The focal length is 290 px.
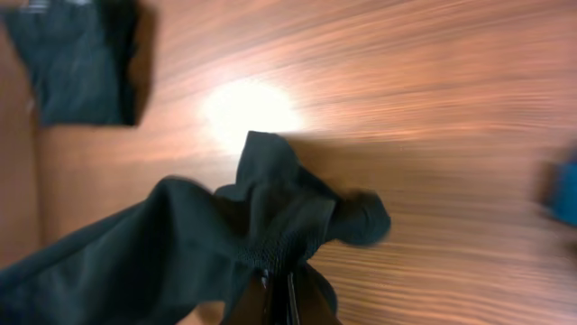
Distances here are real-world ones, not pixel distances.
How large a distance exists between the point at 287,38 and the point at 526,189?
1.058 ft

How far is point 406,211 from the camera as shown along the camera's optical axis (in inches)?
13.00

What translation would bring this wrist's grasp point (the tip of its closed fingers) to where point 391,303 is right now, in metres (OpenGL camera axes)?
(0.125, -0.132, -0.247)

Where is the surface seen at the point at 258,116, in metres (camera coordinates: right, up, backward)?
(-0.039, 0.065, -0.425)

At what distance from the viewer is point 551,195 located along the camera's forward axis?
0.267 metres

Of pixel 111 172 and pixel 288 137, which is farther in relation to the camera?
pixel 111 172

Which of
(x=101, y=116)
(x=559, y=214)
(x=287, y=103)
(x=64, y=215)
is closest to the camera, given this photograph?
(x=559, y=214)

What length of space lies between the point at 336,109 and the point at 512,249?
0.767ft

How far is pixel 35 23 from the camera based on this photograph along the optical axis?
54.1 centimetres

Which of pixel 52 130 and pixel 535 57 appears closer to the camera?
pixel 535 57

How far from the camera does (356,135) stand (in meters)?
0.355

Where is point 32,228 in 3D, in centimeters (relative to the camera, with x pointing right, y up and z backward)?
(-69.3, -18.4, -79.5)

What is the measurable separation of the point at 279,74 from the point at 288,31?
0.192 ft

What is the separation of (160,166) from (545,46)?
553 millimetres

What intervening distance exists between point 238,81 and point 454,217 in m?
0.335

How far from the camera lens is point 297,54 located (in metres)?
0.391

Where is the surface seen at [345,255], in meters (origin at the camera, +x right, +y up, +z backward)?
(0.076, -0.118, -0.368)

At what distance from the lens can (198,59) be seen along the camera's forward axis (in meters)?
0.481

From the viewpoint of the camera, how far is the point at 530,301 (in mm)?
278

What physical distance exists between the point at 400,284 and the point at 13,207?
952 mm

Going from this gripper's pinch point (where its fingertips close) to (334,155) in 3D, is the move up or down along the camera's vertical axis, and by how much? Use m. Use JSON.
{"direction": "up", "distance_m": 0.043}

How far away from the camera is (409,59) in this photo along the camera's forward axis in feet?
1.058

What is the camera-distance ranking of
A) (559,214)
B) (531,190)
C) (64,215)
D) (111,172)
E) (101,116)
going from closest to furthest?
(559,214) → (531,190) → (101,116) → (111,172) → (64,215)

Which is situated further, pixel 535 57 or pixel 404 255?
pixel 404 255

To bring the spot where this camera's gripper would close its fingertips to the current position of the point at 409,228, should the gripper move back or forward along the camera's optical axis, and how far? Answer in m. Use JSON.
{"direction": "forward", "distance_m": 0.234}

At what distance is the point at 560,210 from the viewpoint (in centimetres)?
24.9

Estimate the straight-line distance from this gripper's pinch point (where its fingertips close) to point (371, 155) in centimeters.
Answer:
27.6
